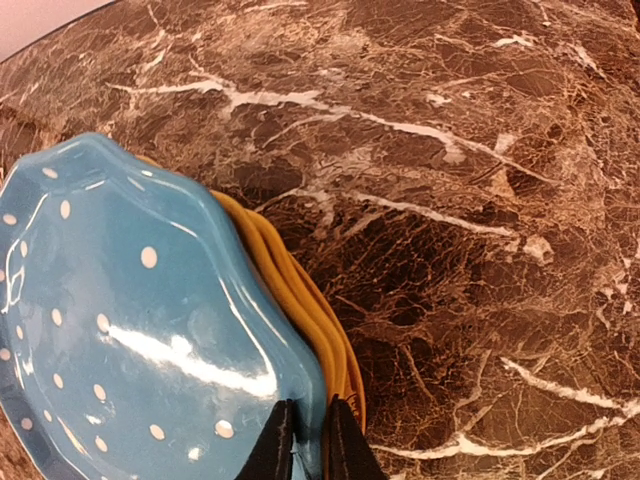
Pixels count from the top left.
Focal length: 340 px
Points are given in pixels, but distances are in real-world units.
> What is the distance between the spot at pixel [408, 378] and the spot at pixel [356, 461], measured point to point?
9.8 cm
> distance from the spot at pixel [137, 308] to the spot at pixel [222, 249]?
4.9 cm
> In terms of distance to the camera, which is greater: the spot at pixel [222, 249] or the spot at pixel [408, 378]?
The spot at pixel [408, 378]
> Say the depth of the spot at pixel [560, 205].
14.0 cm
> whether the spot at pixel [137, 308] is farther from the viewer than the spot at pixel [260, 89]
No
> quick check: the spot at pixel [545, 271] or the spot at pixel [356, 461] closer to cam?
The spot at pixel [356, 461]
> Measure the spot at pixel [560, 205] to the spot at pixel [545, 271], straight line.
3.5 cm
